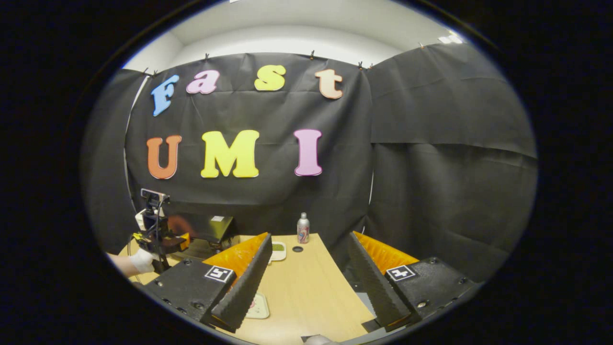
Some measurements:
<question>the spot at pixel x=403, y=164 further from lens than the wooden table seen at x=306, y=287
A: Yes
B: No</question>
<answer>A</answer>
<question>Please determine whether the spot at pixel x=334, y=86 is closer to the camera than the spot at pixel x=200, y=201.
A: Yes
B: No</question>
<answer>B</answer>
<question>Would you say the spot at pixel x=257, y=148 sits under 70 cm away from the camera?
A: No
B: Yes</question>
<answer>A</answer>
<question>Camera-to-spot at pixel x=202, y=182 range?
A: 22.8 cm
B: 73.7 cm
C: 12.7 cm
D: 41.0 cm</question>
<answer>B</answer>
